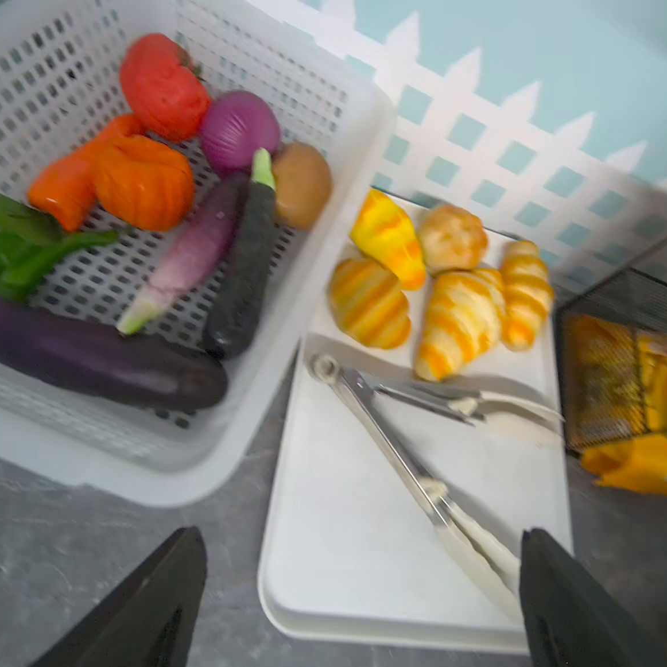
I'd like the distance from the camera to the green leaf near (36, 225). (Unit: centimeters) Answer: 27.7
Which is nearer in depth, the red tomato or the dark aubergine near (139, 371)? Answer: dark aubergine
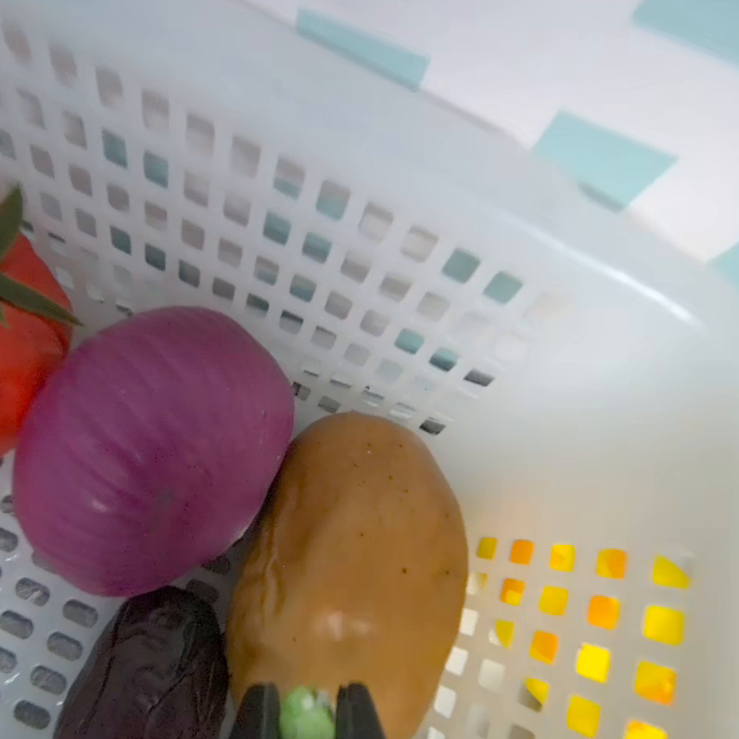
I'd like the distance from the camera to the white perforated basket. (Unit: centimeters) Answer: 12.3
